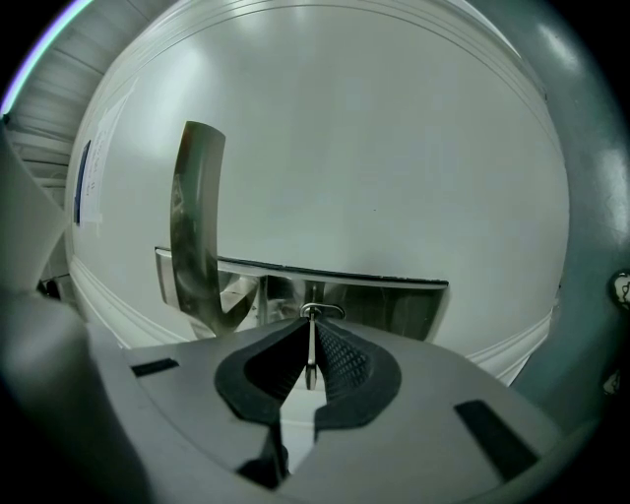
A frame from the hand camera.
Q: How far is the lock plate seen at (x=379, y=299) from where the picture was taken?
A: 11.7 cm.
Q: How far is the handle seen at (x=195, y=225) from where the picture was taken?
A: 6.1 cm.
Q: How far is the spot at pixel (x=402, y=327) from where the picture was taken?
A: 12.2 cm.
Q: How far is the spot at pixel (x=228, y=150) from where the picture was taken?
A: 10.9 cm.
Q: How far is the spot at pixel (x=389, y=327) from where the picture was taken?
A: 12.2 cm.
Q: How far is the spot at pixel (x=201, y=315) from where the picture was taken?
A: 6.6 cm.
